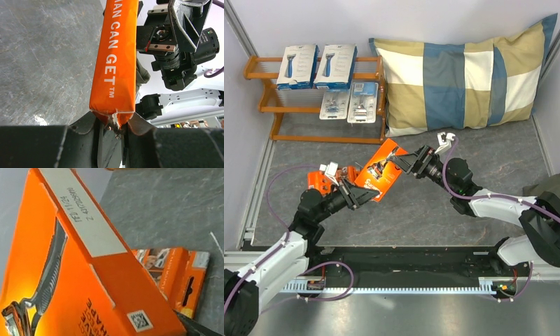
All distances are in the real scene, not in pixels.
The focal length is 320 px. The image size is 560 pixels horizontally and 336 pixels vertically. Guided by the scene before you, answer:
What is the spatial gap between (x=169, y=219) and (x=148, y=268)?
9.0 centimetres

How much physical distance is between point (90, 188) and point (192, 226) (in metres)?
0.365

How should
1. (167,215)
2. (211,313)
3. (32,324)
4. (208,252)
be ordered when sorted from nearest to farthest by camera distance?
1. (32,324)
2. (211,313)
3. (208,252)
4. (167,215)

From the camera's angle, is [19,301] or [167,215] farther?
[167,215]

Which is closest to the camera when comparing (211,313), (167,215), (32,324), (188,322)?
(188,322)

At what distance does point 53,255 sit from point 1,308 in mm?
98

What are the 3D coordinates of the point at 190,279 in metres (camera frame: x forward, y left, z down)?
(0.376, -0.087, 0.031)

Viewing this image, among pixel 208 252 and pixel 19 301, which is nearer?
pixel 19 301

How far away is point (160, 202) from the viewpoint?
51.2 centimetres

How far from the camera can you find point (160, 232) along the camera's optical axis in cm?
47.9

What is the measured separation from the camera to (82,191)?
0.497ft

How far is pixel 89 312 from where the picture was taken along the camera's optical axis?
0.125 meters

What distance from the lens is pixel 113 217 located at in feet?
2.047

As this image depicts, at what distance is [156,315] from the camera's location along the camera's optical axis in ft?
0.374

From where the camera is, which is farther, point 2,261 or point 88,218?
point 2,261

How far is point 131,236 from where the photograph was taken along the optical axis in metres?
0.545

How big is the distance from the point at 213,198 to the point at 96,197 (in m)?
0.356

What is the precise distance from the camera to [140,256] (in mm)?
452

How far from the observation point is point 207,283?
371 millimetres

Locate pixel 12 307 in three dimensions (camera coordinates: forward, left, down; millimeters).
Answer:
(203, 65, 36)

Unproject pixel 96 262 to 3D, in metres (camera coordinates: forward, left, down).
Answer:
(0.122, 0.006, 0.004)

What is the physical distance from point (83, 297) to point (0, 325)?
0.413 ft

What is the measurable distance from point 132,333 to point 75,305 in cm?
3.5
